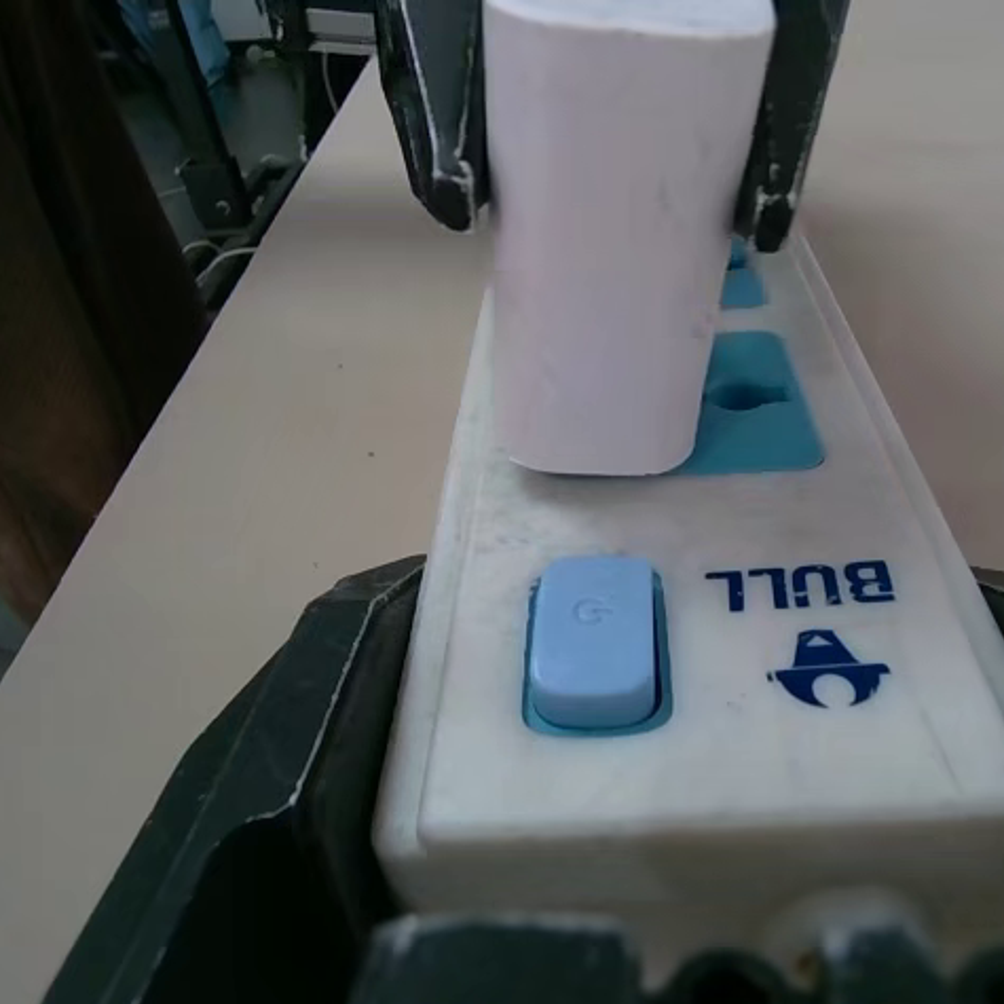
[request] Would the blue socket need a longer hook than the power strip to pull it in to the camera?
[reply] Yes.
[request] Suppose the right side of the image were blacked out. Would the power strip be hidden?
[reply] Yes.
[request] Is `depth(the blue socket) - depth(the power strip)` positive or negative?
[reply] Positive.
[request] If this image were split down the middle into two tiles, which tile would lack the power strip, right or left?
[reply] Left.
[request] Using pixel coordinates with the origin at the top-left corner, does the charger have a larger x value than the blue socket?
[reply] No.
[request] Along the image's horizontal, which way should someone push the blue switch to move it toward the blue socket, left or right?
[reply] Right.
